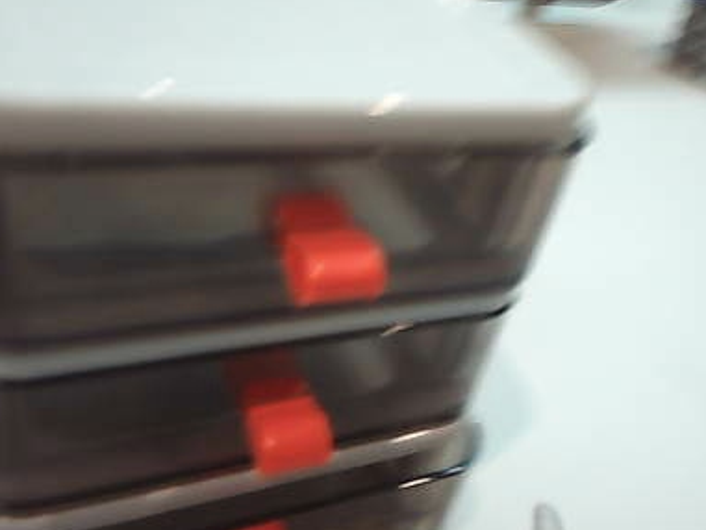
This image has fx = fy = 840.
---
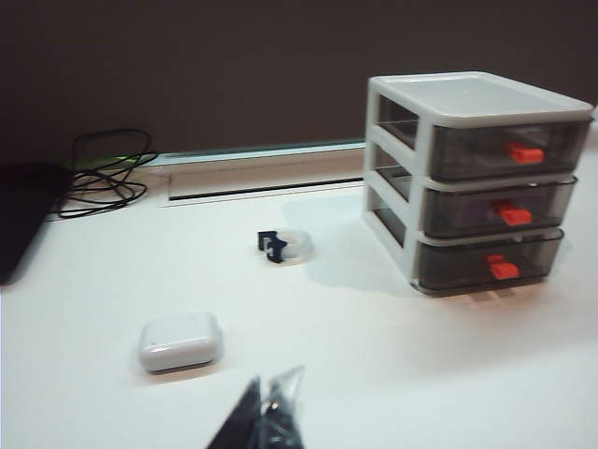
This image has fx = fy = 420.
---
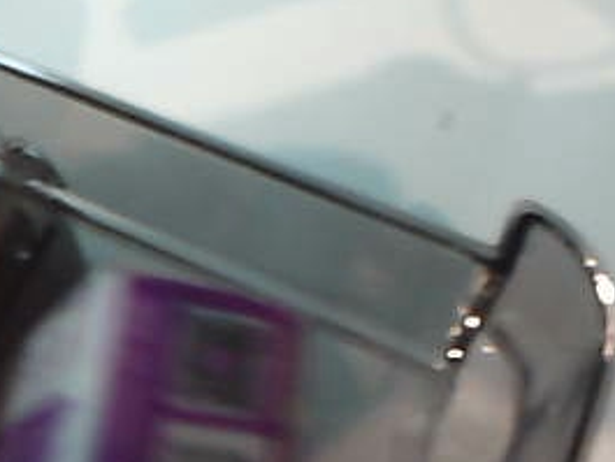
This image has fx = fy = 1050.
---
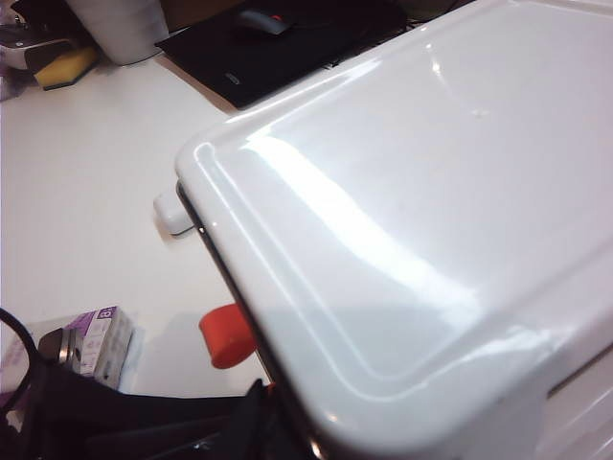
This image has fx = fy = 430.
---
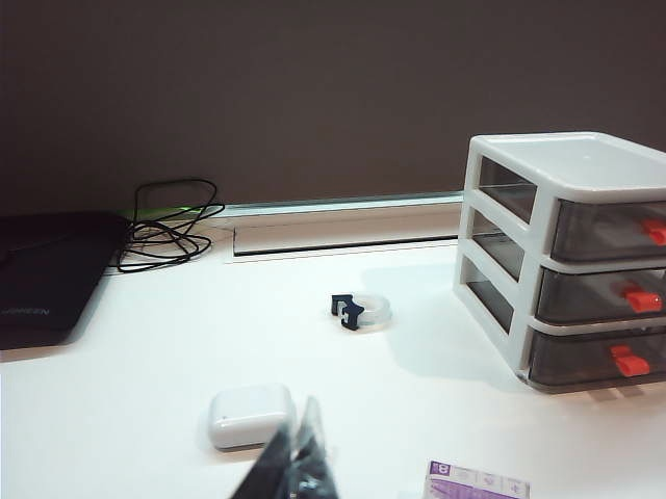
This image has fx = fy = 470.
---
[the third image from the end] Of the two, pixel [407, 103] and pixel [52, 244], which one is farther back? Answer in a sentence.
Checking pixel [407, 103] against pixel [52, 244], the farther from the camera turns out to be pixel [407, 103].

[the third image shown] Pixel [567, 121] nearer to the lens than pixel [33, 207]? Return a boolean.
False

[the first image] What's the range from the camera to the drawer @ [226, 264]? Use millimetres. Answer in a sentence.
Along the camera's viewing axis, the drawer @ [226, 264] is 169 millimetres out.

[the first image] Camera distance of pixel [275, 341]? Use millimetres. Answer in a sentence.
Pixel [275, 341] appears at a camera distance of 188 millimetres.

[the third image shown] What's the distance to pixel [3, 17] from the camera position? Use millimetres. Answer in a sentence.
Pixel [3, 17] is at a depth of 263 millimetres.

